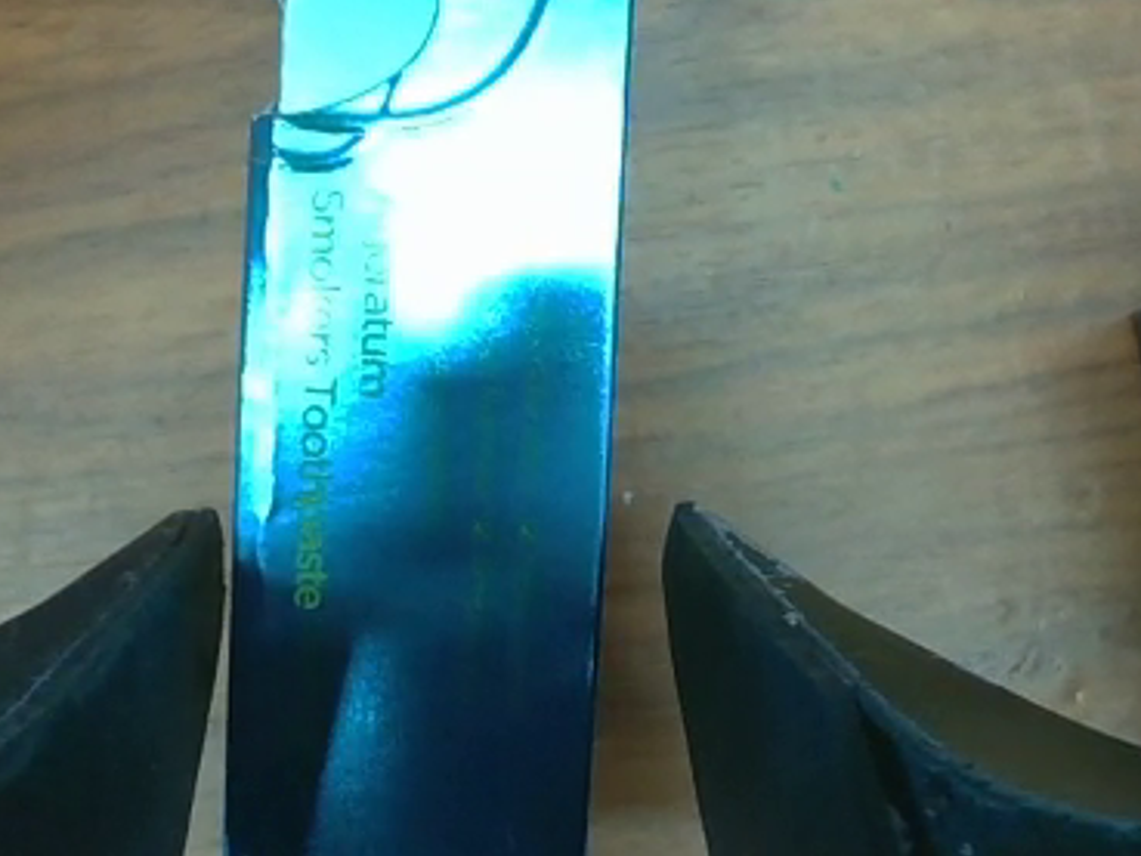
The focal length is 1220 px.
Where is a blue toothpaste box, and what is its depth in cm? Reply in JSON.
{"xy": [446, 251], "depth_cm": 12.5}
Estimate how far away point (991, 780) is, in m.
0.07
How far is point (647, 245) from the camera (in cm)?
17.1
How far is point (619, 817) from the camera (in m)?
0.17
